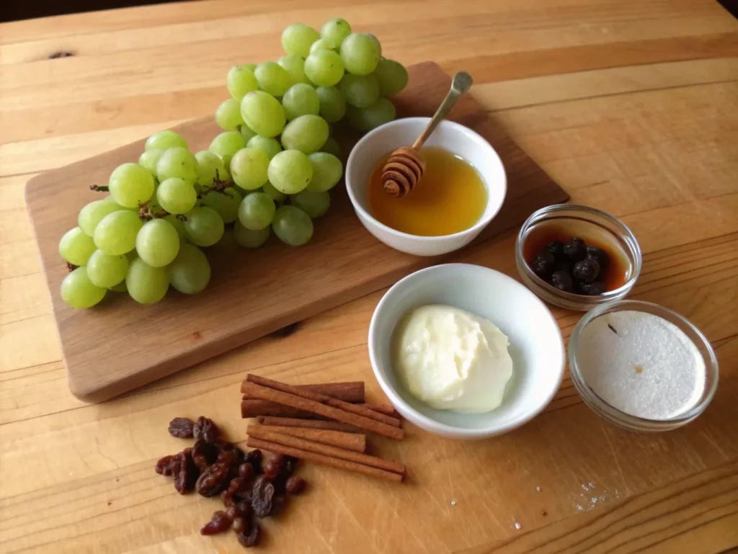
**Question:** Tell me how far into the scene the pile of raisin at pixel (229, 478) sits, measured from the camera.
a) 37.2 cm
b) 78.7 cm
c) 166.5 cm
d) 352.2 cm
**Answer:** a

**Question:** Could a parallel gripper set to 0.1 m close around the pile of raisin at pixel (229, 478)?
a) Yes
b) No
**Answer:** a

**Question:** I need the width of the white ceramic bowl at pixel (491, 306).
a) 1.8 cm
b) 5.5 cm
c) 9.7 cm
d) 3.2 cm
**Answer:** c

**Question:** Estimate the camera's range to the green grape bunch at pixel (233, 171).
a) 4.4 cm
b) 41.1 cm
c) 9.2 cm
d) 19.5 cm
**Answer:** b

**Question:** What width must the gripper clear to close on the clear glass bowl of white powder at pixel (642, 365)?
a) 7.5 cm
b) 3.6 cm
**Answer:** a

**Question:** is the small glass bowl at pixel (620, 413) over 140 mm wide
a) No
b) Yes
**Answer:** a

